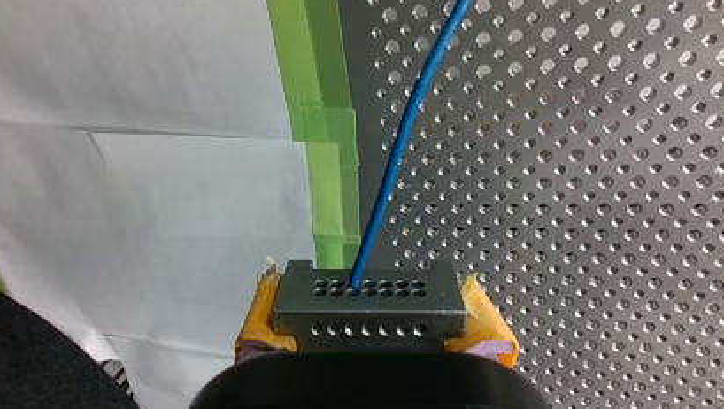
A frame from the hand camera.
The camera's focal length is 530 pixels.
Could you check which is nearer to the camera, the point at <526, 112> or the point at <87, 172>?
Between the point at <526, 112> and the point at <87, 172>, the one more in the foreground is the point at <526, 112>.
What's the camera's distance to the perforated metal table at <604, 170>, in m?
Measured from the camera, the perforated metal table at <604, 170> is 0.365 meters away.
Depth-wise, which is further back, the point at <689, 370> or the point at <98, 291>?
From the camera's viewpoint, the farther of the point at <689, 370> and the point at <98, 291> is the point at <98, 291>.
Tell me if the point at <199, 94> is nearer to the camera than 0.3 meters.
no
